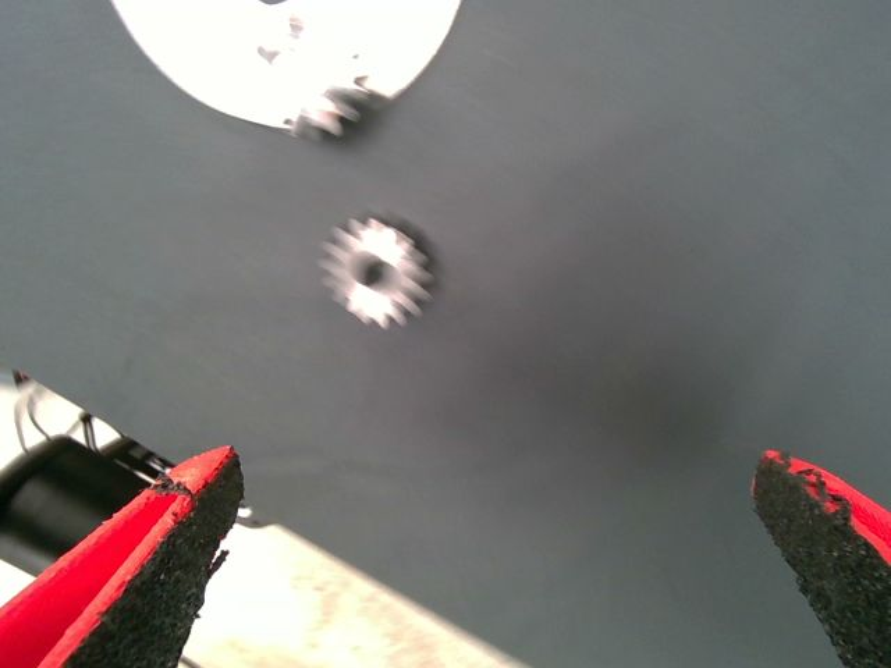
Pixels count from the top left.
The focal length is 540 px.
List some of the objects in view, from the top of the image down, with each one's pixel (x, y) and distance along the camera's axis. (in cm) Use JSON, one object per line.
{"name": "white round plate", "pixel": [258, 61], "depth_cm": 21.0}
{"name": "silver metal gear", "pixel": [327, 113], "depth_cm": 19.8}
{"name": "silver metal gear", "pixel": [376, 270], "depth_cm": 22.1}

